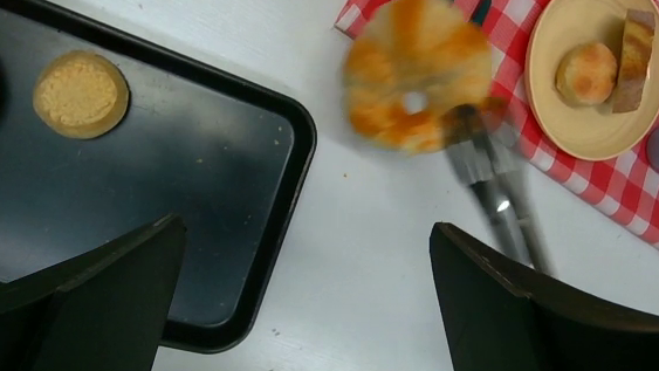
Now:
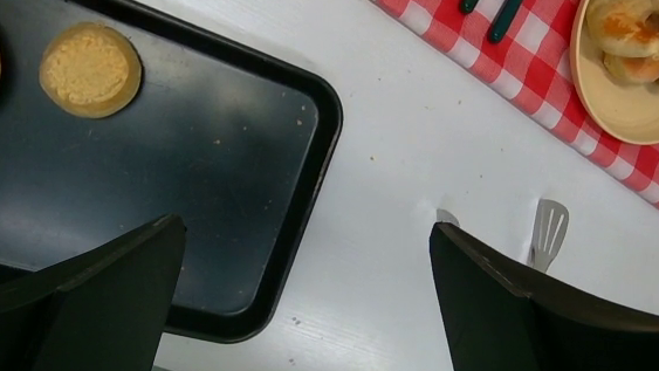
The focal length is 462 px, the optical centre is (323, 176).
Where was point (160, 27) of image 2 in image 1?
[147, 55]
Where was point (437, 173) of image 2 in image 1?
[406, 189]
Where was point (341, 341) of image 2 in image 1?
[319, 351]
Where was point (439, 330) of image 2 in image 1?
[413, 339]
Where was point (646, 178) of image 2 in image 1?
[601, 192]
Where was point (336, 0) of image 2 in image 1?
[309, 30]
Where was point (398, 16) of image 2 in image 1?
hidden
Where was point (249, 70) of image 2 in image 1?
[230, 94]
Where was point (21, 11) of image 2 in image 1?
[17, 40]
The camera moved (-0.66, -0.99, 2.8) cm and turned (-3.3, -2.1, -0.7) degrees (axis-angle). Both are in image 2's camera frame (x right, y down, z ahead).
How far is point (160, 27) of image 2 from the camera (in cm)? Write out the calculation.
Same point in image 1: (147, 55)
Lens distortion: small
With the camera's turn undone = (147, 55) rotated by (3.3, 2.1, 0.7) degrees = (165, 26)
Parallax in x = 165 - 160 = 5 px, too small to triangulate
Estimated depth ≈ 34.8 cm
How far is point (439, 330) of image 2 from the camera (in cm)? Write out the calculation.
Same point in image 1: (413, 339)
Lens distortion: small
With the camera's turn undone = (413, 339) rotated by (3.3, 2.1, 0.7) degrees = (427, 312)
Parallax in y = 312 - 330 = -18 px
Pixels from centre = 312 - 176 = 136 px
Depth = (focal length * move down - pixels from centre * move ahead) / parallax = (462 * (-0.99) - 136 * 2.8) / (-18) = (-457.38 - 380.8) / (-18) = -838.18 / (-18) = 46.6 cm
